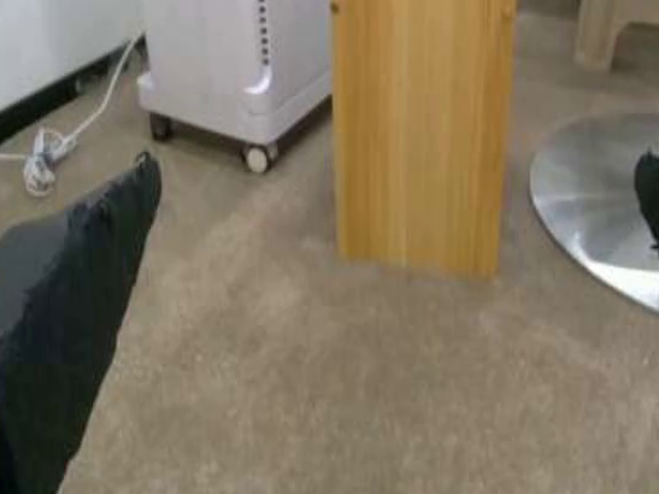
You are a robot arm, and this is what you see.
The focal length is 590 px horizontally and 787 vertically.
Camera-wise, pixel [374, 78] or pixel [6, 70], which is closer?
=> Pixel [374, 78].
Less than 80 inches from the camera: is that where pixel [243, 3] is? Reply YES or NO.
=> YES.
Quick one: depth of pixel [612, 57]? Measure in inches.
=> 55.1 inches.
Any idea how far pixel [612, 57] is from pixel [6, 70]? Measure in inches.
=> 54.9 inches.
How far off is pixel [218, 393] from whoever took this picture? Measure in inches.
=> 28.4 inches.
